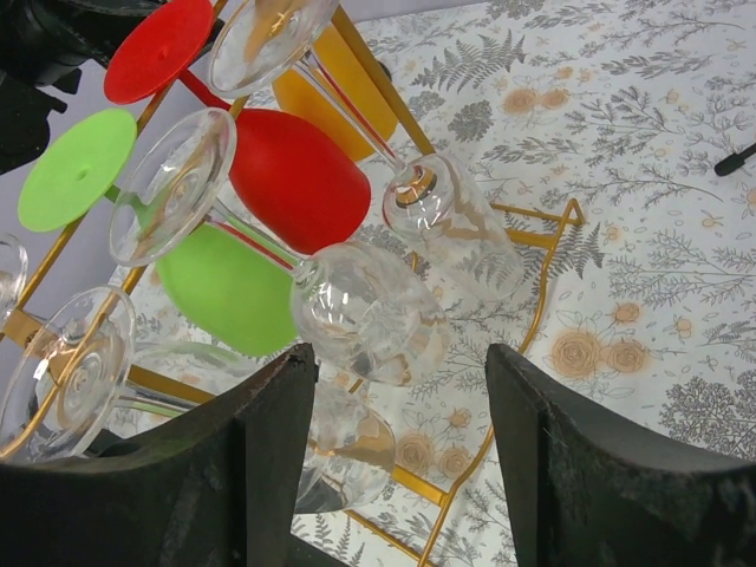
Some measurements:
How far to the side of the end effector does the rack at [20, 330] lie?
left 17 centimetres
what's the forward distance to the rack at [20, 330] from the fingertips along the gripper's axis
5 centimetres
